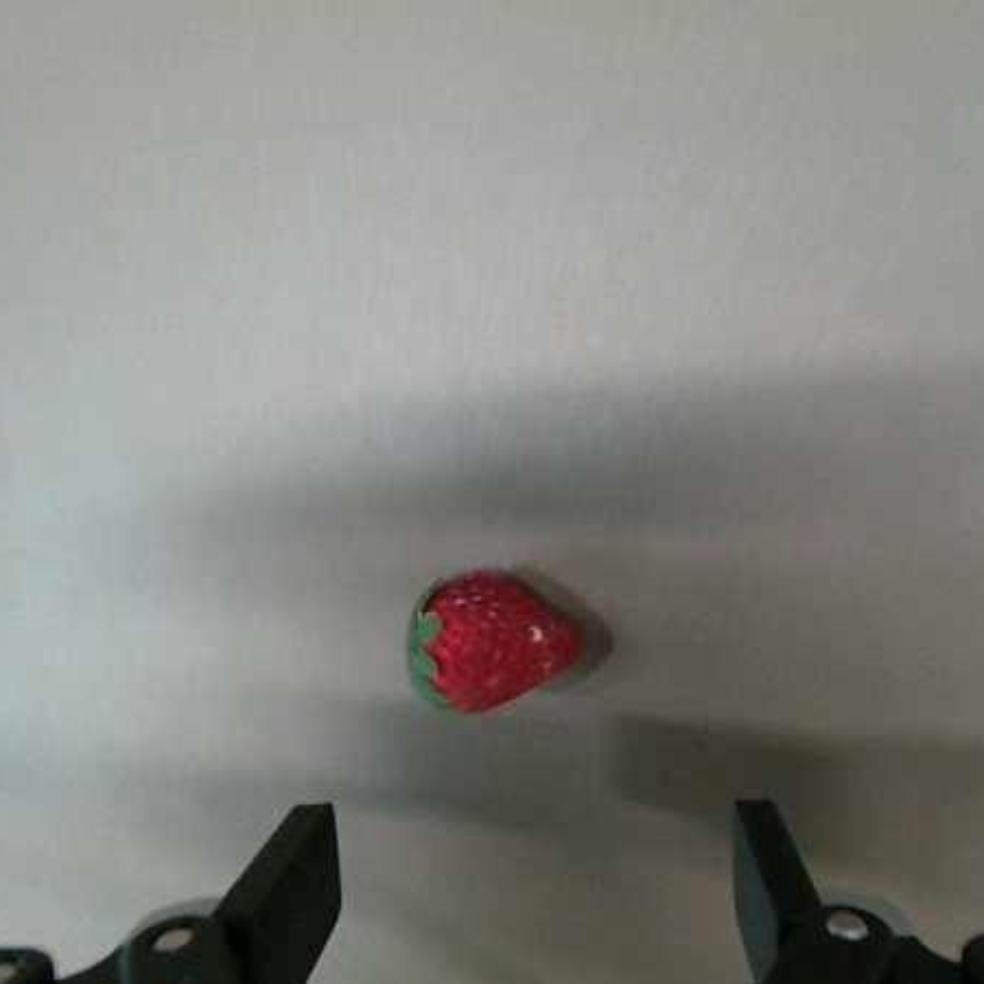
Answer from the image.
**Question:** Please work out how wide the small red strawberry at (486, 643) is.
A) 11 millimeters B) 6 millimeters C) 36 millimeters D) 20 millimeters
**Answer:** C

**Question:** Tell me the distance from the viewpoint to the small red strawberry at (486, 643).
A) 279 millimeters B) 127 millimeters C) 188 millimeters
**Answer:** C

